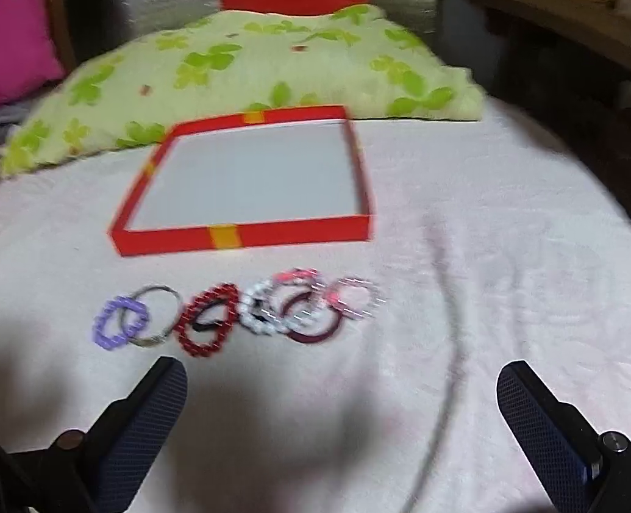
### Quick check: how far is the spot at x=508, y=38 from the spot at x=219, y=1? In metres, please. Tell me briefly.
Taking depth into account, the spot at x=508, y=38 and the spot at x=219, y=1 are 0.883 metres apart.

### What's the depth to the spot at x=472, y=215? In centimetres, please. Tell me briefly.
In camera coordinates, the spot at x=472, y=215 has a depth of 38.8 centimetres.

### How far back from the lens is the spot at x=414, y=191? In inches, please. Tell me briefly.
Seen from the camera, the spot at x=414, y=191 lies at a depth of 16.7 inches.

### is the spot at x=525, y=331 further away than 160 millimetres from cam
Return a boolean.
true

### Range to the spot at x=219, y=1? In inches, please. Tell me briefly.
Seen from the camera, the spot at x=219, y=1 lies at a depth of 35.2 inches.

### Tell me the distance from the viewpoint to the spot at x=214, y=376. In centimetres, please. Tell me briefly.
The camera sees the spot at x=214, y=376 at a depth of 26.4 centimetres.

